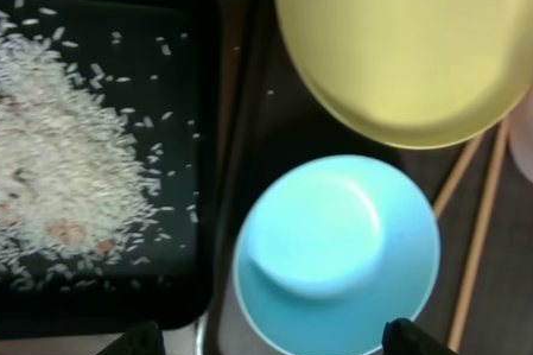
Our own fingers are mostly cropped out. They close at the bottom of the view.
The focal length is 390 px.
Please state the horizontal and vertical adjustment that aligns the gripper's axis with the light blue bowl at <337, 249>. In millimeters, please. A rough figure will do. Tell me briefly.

The gripper should go 45 millimeters right and 71 millimeters down.

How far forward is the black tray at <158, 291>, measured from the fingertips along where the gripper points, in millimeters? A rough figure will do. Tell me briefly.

About 121 millimeters, forward only.

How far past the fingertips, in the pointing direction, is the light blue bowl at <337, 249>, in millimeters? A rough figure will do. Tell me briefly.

About 151 millimeters, forward only.

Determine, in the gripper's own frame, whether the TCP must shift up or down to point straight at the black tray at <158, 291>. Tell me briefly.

Move down.

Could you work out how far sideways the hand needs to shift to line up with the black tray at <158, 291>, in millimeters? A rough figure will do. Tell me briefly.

Estimate: 70 millimeters left.

